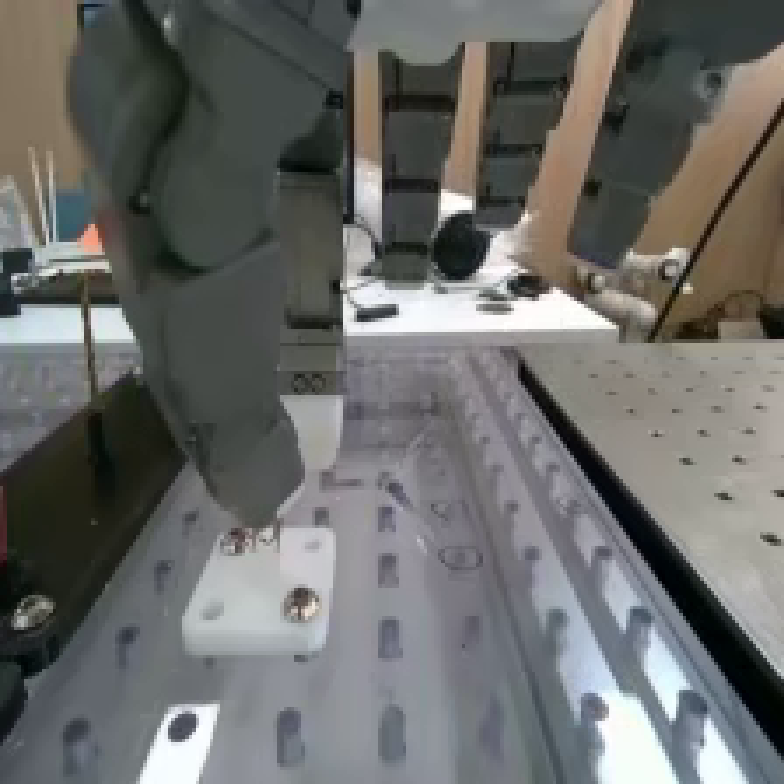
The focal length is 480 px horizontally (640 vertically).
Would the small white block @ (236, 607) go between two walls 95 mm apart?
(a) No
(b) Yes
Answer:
b
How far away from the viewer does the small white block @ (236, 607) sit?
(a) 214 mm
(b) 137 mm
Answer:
b
